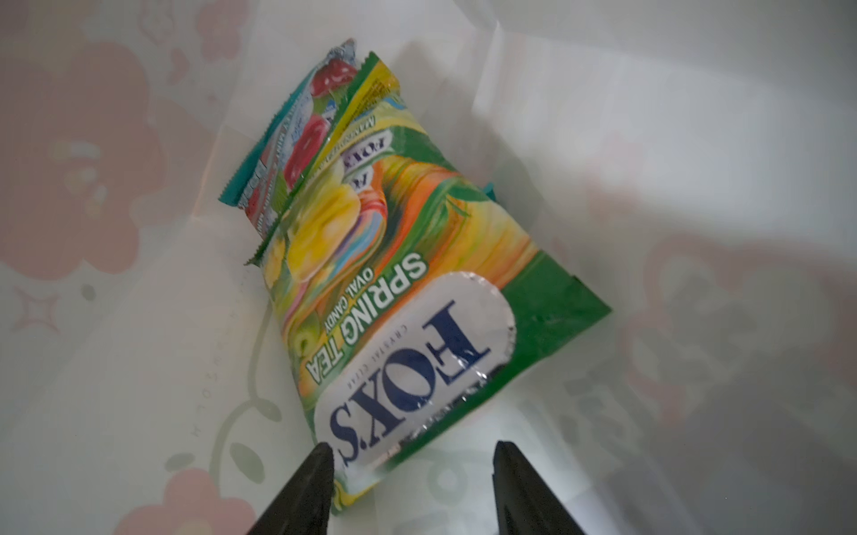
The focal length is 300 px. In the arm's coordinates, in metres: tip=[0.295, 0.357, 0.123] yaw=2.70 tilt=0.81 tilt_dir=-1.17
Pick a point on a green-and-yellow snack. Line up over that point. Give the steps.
Green-and-yellow snack: at (407, 301)
Where the gripper would land: (430, 445)
Error right in the image ≈ -0.008 m
Error up in the image ≈ 0.046 m
Image right, in the arm's axes = (cos(yaw), sin(yaw)) = (cos(2.70), sin(2.70)) = (-0.904, 0.427)
Image up, in the arm's axes = (-sin(yaw), cos(yaw)) = (-0.427, -0.904)
Move = error right · image right + error up · image up = -0.008 · (-0.904, 0.427) + 0.046 · (-0.427, -0.904) = (-0.012, -0.045) m
Goal = tip + move = (0.295, 0.357) + (-0.012, -0.045) = (0.283, 0.312) m
Length of the move = √((-0.012)² + (-0.045)²) = 0.047 m
Already lined up (within 0.02 m)? 0.047 ≥ 0.02, so no
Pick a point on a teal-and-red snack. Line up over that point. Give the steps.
Teal-and-red snack: at (287, 153)
Where the gripper would land: (430, 445)
Error right in the image ≈ -0.099 m
Error up in the image ≈ 0.125 m
Image right, in the arm's axes = (cos(yaw), sin(yaw)) = (cos(2.70), sin(2.70)) = (-0.904, 0.427)
Image up, in the arm's axes = (-sin(yaw), cos(yaw)) = (-0.427, -0.904)
Move = error right · image right + error up · image up = -0.099 · (-0.904, 0.427) + 0.125 · (-0.427, -0.904) = (0.036, -0.155) m
Goal = tip + move = (0.295, 0.357) + (0.036, -0.155) = (0.331, 0.202) m
Length of the move = √(0.036² + (-0.155)²) = 0.159 m
Already lined up (within 0.02 m)? 0.159 ≥ 0.02, so no
